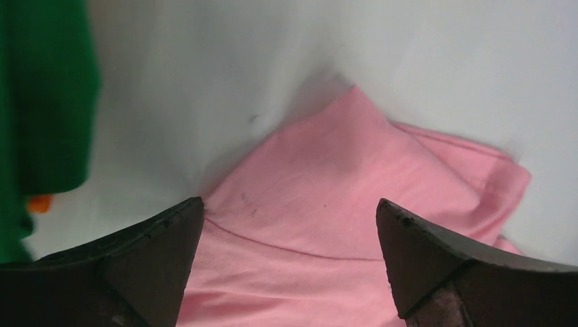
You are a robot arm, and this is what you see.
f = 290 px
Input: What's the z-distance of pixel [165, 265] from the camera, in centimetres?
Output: 10.7
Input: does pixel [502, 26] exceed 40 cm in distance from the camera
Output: no
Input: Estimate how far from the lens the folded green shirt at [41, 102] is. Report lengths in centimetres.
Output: 8.3
